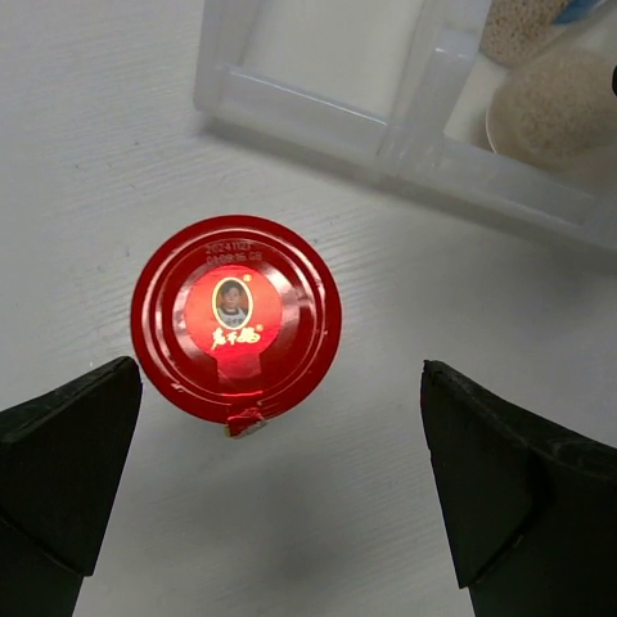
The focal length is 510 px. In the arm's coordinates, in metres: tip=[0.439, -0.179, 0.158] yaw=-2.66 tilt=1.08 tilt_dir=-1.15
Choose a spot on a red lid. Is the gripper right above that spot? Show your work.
Red lid: pixel (235, 302)
Spot straight below the gripper: (276, 371)
Offset right in the picture ~ -0.014 m
Offset up in the picture ~ 0.021 m
Picture right, in the arm's axes = (cos(yaw), sin(yaw)) = (cos(-2.66), sin(-2.66)) = (-0.886, -0.463)
Picture up, in the arm's axes = (-sin(yaw), cos(yaw)) = (0.463, -0.886)
Move = offset right * picture right + offset up * picture up = -0.014 * (-0.886, -0.463) + 0.021 * (0.463, -0.886) = (0.022, -0.012) m
Goal = tip + move = (0.439, -0.179) + (0.022, -0.012) = (0.461, -0.191) m
Distance to move = sqrt(0.022**2 + (-0.012)**2) = 0.025 m
Lined up (within 0.02 m)? 0.025 >= 0.02, so no
